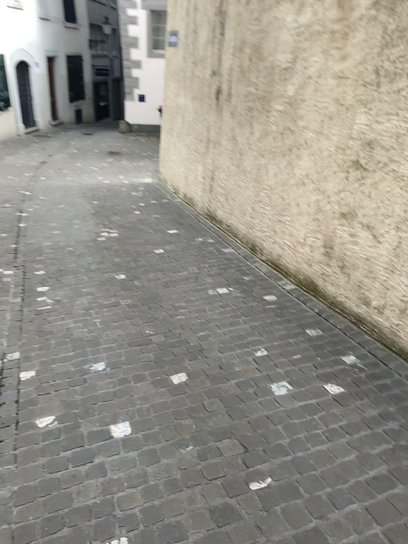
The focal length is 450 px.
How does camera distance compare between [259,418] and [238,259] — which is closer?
[259,418]

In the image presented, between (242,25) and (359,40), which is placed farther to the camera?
(242,25)

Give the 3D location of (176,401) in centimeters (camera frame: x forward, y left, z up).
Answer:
(238, 14, -71)

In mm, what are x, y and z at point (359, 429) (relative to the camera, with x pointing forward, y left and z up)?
(2107, -729, -763)

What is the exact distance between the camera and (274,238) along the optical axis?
13.5ft

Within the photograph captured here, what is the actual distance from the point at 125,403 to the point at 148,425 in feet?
0.76

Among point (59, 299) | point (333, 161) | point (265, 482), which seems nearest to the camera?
point (265, 482)

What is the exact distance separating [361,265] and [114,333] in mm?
1715

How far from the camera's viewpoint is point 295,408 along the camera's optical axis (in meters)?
2.28

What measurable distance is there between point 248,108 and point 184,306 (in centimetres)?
218

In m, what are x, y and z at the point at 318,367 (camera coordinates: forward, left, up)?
(2.63, -0.67, -0.59)

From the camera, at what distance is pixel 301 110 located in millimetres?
3492

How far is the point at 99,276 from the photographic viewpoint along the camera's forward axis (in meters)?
4.22

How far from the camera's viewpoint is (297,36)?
347 centimetres

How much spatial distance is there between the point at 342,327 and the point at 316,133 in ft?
4.64

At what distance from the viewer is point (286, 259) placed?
3.90 metres

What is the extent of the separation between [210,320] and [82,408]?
1.21 meters

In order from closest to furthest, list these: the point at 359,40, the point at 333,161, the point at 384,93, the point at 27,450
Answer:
the point at 27,450 < the point at 384,93 < the point at 359,40 < the point at 333,161

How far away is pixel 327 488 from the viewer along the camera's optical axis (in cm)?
179

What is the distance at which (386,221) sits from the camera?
2.60 metres

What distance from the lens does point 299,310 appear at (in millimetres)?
3381

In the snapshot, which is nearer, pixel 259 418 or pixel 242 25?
pixel 259 418

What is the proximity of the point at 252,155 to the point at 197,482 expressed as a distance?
330 cm
